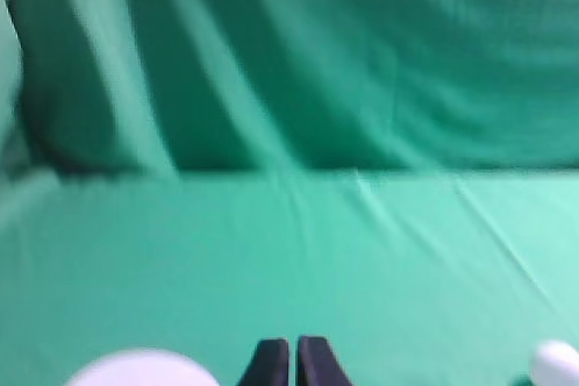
**Question:** Assuming the gripper stays put, which way should the ball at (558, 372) be moved to align with it? Answer left or right.
**Answer:** Left

**Question:** Would 100 mm of travel straight ahead put the fingertips short of the ball? Yes or no?
**Answer:** Yes

